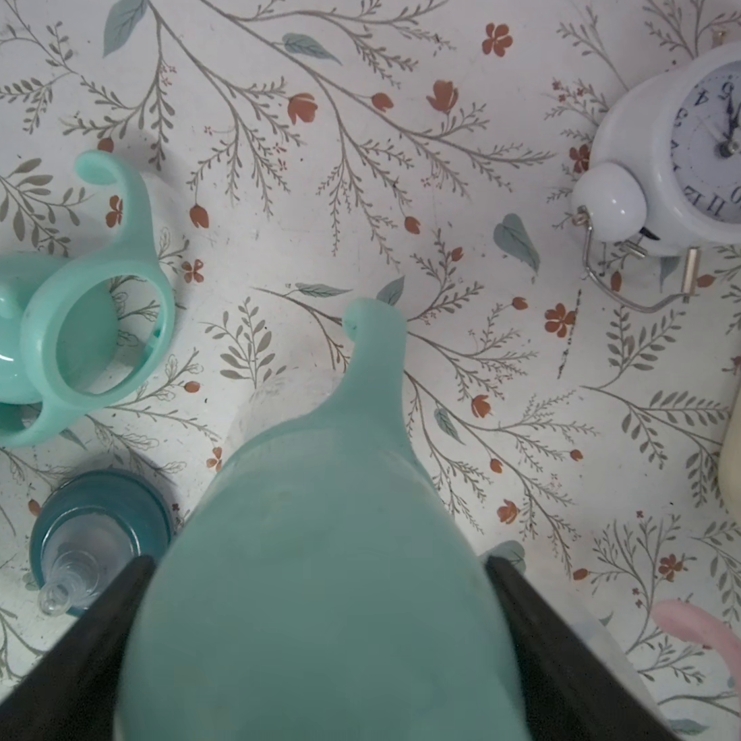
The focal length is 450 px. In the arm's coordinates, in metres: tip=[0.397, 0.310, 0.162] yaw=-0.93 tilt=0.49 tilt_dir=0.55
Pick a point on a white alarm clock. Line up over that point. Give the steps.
White alarm clock: at (713, 146)
Spot straight below the gripper: (322, 586)
Error right in the picture ≈ 0.182 m
Error up in the picture ≈ 0.131 m
Picture right, in the arm's axes = (cos(yaw), sin(yaw)) = (cos(-0.93), sin(-0.93)) = (0.598, -0.802)
Picture up, in the arm's axes = (-sin(yaw), cos(yaw)) = (0.802, 0.598)
Move = error right × picture right + error up × picture up = 0.182 × (0.598, -0.802) + 0.131 × (0.802, 0.598) = (0.214, -0.068) m
Goal = tip + move = (0.397, 0.310) + (0.214, -0.068) = (0.611, 0.242) m
Length of the move = √(0.214² + (-0.068)²) = 0.225 m
Lined up already (within 0.02 m)? 0.225 ≥ 0.02, so no
